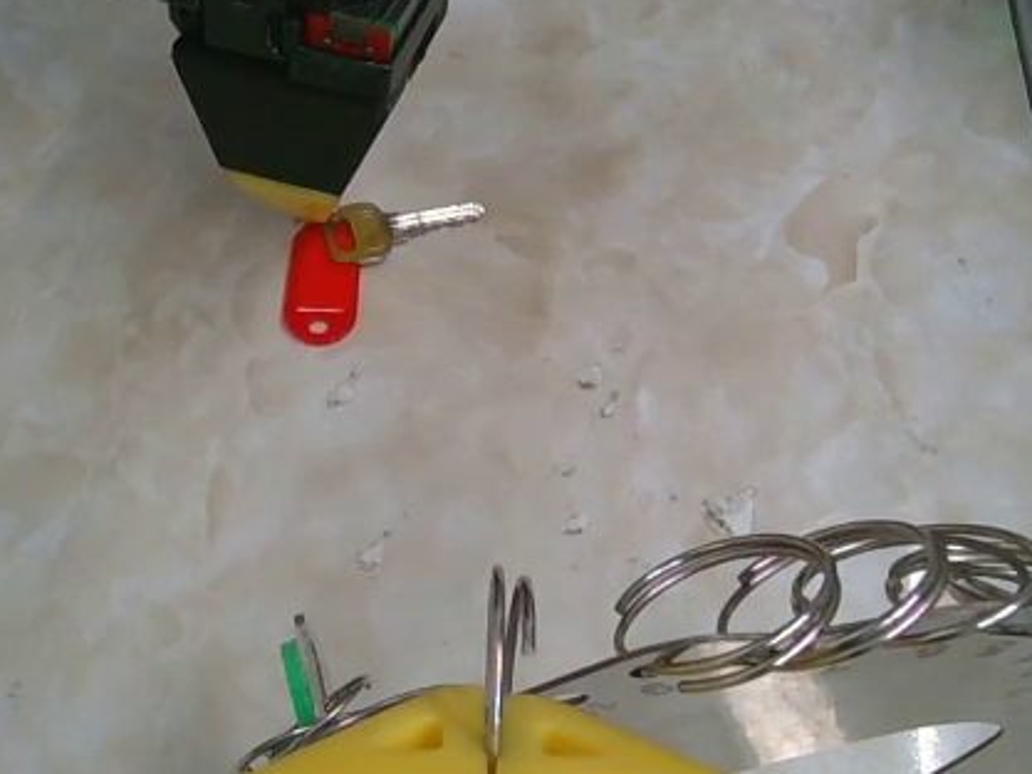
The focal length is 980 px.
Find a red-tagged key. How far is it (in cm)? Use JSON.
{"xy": [322, 288], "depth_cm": 30.1}
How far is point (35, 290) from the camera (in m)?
0.31
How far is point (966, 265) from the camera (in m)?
0.31
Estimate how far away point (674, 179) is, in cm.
33.0
